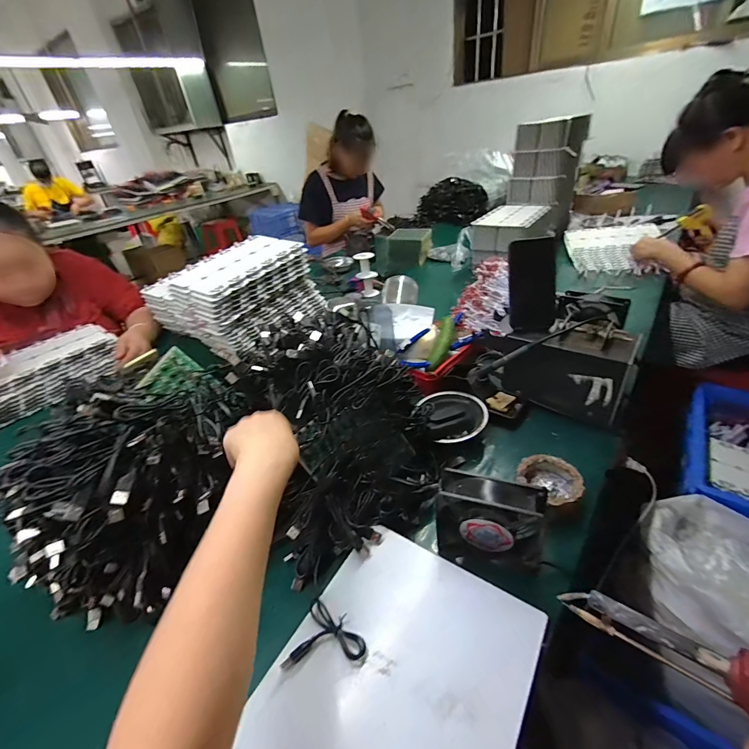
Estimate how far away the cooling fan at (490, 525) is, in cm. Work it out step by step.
Opposite edges: (435, 519), (545, 519)
Real size across the line of sight ≈ 13.3 cm
Size in pixels = 545 - 435 = 110 px
Focal length ≈ 360 px
Distance = focal length · real size / size in pixels = 360 · 13.3 / 110 = 43.5 cm
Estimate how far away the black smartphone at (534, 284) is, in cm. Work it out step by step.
Opposite edges: (531, 239), (531, 333)
Real size across the line of sight ≈ 16.1 cm
Size in pixels = 333 - 239 = 94 px
Distance = focal length · real size / size in pixels = 360 · 16.1 / 94 = 61.7 cm
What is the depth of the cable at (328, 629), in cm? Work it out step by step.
Opposite edges: (287, 656), (366, 656)
Real size across the line of sight ≈ 8.1 cm
Size in pixels = 366 - 287 = 79 px
Distance = focal length · real size / size in pixels = 360 · 8.1 / 79 = 36.9 cm
